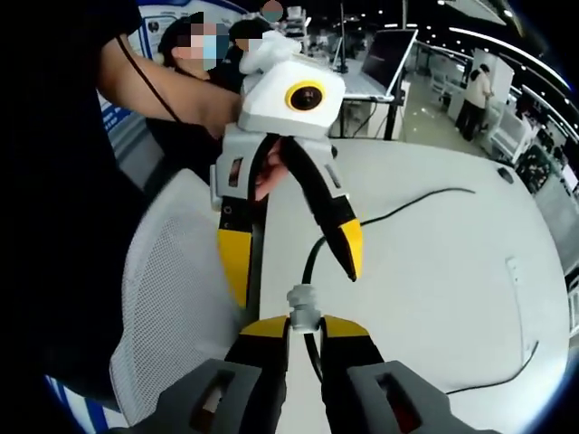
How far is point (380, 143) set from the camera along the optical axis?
510 mm

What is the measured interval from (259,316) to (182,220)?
0.196 metres

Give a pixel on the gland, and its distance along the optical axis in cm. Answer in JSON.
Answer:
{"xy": [304, 306], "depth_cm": 11.1}

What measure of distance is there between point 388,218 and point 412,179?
0.161m

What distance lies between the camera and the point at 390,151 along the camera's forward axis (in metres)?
0.484

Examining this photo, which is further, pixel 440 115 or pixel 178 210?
pixel 440 115

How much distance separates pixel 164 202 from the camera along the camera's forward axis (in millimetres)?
220

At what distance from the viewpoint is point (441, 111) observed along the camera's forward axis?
2601 mm

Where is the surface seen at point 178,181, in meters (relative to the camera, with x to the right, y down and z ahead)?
(-0.178, -0.065, 0.240)

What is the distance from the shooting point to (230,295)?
293mm

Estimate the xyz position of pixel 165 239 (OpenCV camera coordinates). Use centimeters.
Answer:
(-18.6, 2.0, 22.2)

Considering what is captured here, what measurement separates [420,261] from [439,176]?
0.297m

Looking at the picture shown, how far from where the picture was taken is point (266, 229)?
35.3cm

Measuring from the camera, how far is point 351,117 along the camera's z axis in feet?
6.722

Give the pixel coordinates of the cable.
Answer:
(312, 257)

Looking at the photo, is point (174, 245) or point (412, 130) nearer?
point (174, 245)

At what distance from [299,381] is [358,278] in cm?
18.2

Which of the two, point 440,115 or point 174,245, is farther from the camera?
point 440,115

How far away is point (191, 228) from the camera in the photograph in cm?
26.7
